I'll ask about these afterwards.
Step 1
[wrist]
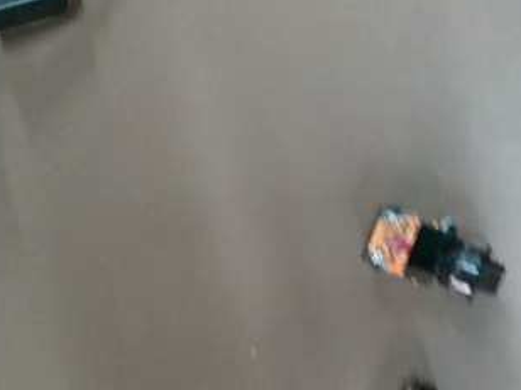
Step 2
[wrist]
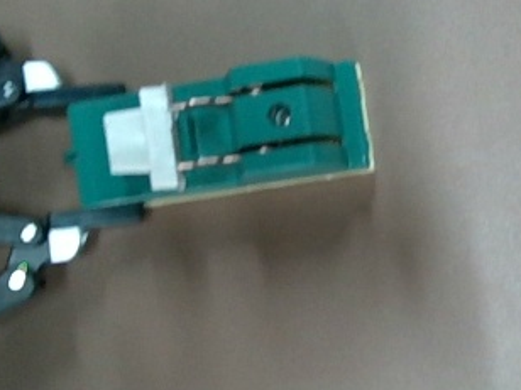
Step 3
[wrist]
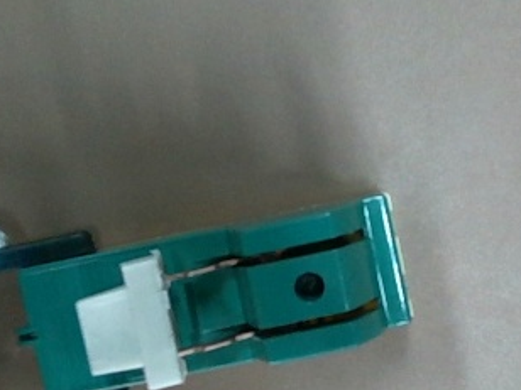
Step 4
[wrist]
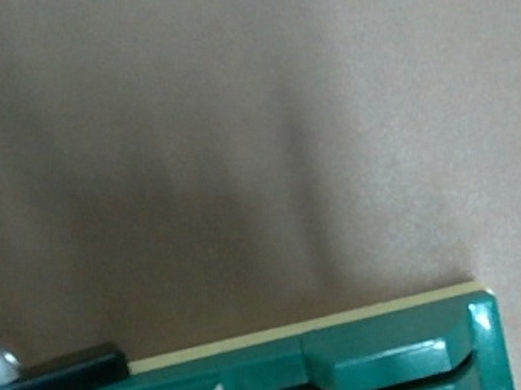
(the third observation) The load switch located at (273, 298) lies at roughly 19.1 centimetres from the camera.
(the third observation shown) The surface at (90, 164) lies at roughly 24.4 centimetres from the camera.
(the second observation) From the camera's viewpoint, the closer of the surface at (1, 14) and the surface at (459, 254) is the surface at (459, 254).
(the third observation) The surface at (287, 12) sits 23.6 centimetres from the camera.
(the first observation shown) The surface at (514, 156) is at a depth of 36.4 centimetres.
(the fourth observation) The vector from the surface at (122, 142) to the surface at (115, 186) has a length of 1.3 centimetres.
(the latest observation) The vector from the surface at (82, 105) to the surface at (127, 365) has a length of 7.3 centimetres.
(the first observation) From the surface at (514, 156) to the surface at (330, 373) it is 17.2 centimetres.
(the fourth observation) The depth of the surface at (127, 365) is 17.8 centimetres.
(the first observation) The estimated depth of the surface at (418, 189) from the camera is 38.1 centimetres.
